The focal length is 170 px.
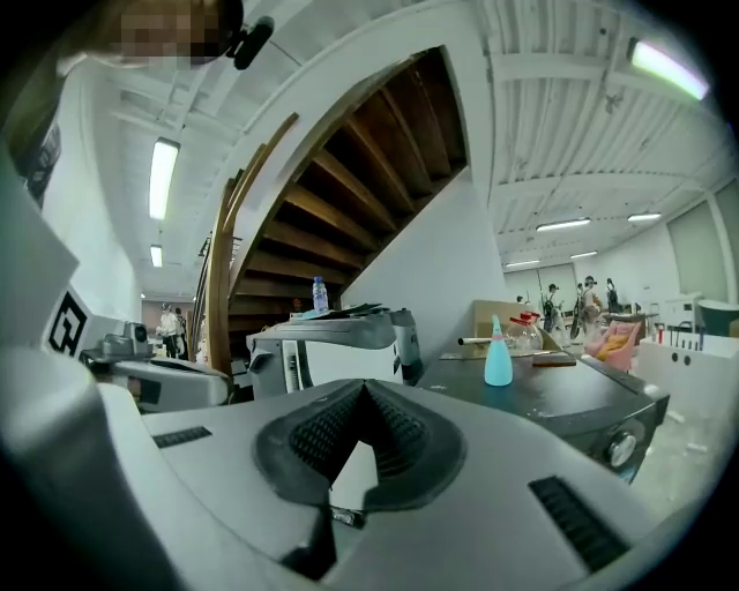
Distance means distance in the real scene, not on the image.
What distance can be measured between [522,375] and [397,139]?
1.500 m

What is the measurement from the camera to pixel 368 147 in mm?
925

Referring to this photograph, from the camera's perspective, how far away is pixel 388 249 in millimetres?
1915

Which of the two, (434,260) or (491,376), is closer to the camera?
(491,376)

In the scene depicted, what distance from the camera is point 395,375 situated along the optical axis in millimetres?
687

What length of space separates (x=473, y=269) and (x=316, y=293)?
149.0 centimetres

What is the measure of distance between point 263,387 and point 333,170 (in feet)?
4.072

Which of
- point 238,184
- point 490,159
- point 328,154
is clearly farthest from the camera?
point 490,159

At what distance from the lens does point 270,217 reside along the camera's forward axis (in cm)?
92.2

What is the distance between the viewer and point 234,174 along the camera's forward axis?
1.181m

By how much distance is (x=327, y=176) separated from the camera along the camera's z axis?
96.1 cm

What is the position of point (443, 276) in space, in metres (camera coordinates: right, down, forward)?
(0.741, -0.150, 1.659)

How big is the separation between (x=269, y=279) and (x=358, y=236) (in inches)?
36.02

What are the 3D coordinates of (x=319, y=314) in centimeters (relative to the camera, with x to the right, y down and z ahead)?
(-23.8, 10.9, 79.5)

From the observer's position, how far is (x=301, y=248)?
1.289m

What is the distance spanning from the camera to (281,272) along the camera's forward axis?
1.328 m

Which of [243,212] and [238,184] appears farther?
[243,212]
